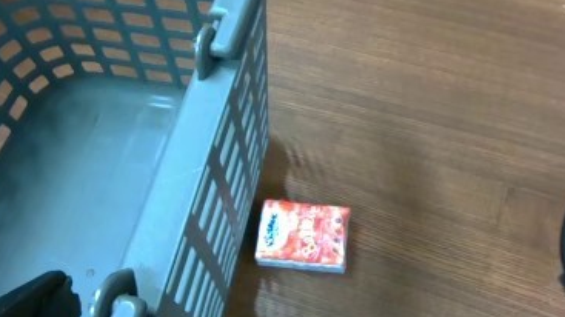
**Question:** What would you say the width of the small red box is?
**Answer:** 7.1 centimetres.

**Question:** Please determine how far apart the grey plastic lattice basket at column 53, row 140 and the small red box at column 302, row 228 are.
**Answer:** 24.6 centimetres.

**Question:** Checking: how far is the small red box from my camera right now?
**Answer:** 41.1 centimetres.

